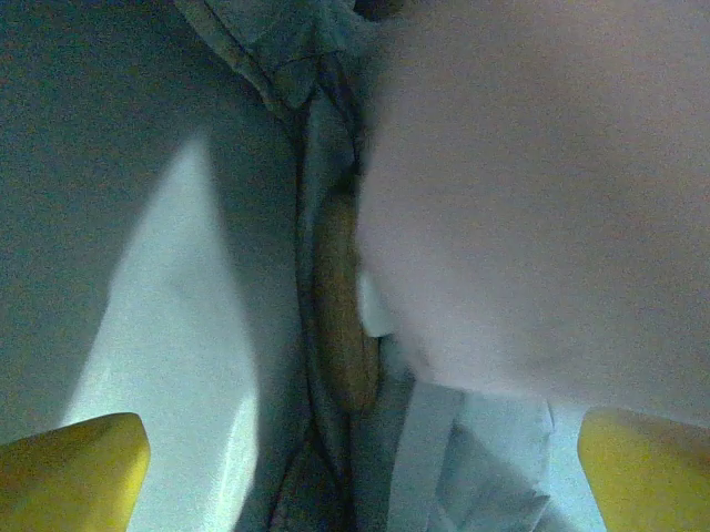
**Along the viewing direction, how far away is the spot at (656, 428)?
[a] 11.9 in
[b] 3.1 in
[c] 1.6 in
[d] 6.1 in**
b

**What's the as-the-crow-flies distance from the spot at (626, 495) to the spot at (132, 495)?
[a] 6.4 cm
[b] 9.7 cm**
b

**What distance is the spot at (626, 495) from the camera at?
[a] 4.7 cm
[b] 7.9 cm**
b

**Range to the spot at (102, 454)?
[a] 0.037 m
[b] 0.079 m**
b

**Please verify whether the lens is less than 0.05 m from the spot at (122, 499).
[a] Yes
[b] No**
b

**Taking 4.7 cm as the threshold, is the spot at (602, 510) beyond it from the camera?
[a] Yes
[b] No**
a

